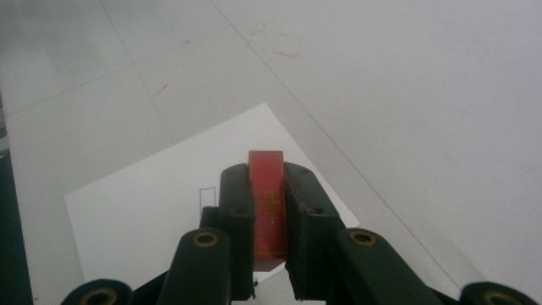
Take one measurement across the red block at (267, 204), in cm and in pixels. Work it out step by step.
Physical span ~ 4.0 cm
Endpoints: (265, 151), (270, 270)
Apparent span = sqrt((270 - 265)**2 + (270 - 151)**2) = 119 px
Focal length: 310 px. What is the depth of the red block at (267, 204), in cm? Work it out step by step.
Depth = focal length * physical span / apparent span = 310 * 4.0 / 119 = 10.4 cm
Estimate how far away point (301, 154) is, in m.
0.201
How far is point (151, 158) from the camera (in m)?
0.209
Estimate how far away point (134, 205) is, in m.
0.192
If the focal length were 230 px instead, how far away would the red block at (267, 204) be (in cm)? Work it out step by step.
Depth = focal length * physical span / apparent span = 230 * 4.0 / 119 = 7.7 cm
